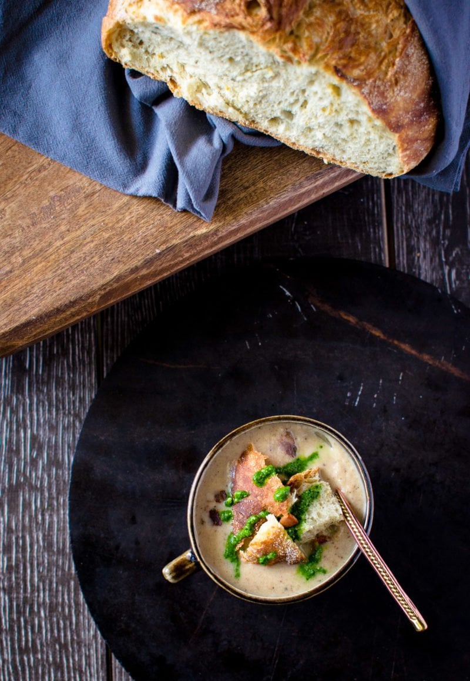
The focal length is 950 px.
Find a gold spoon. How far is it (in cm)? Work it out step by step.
Location: (379, 564)
Edge pixels: (336, 492), (422, 630)
Span in pixels = √((422 − 336)² + (630 − 492)²) = 163 px
Real span ≈ 9.4 cm
Distance from the camera = focal length × real span ÷ span in pixels = 950 × 9.4 ÷ 163 = 54.8 cm
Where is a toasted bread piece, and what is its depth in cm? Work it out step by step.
Location: (255, 492)
Edge pixels: (249, 444), (258, 513)
Span in pixels = √((258 − 249)² + (513 − 444)²) = 70 px
Real span ≈ 4.1 cm
Distance from the camera = focal length × real span ÷ span in pixels = 950 × 4.1 ÷ 70 = 55.6 cm
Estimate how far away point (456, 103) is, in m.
0.521
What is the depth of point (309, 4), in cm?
49.5
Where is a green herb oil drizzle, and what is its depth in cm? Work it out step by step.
Location: (239, 538)
Edge pixels: (229, 560), (261, 510)
Span in pixels = √((261 − 229)² + (560 − 510)²) = 59 px
Real span ≈ 3.5 cm
Distance from the camera = focal length × real span ÷ span in pixels = 950 × 3.5 ÷ 59 = 56.4 cm
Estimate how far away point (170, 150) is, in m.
0.566
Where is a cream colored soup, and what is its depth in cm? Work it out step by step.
Location: (277, 456)
Edge pixels: (232, 586), (321, 430)
Span in pixels = √((321 − 232)² + (586 − 430)²) = 180 px
Real span ≈ 10.7 cm
Distance from the camera = focal length × real span ÷ span in pixels = 950 × 10.7 ÷ 180 = 56.5 cm
